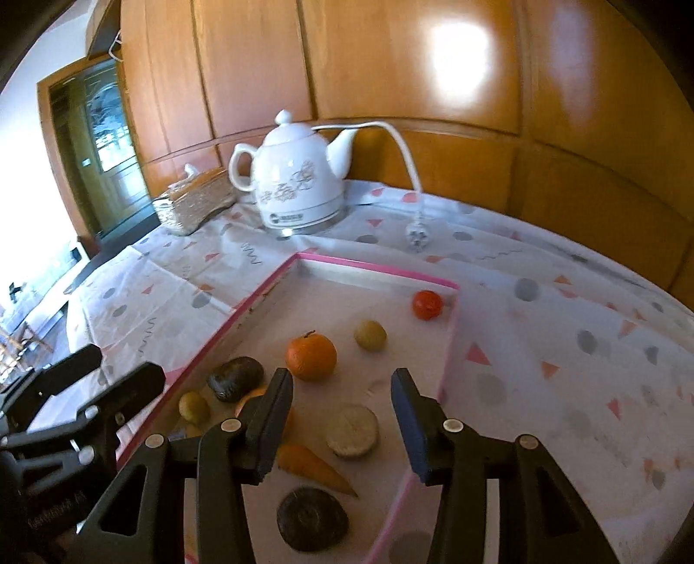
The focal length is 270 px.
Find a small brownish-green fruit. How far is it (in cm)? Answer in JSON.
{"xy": [369, 333], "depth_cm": 22.0}
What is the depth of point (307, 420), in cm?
18.4
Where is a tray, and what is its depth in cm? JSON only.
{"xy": [324, 294], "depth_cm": 28.6}
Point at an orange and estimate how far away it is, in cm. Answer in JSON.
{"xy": [312, 355], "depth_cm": 19.0}
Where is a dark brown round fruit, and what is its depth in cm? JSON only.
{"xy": [237, 376], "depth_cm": 18.6}
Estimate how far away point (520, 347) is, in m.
0.212
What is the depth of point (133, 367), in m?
0.235
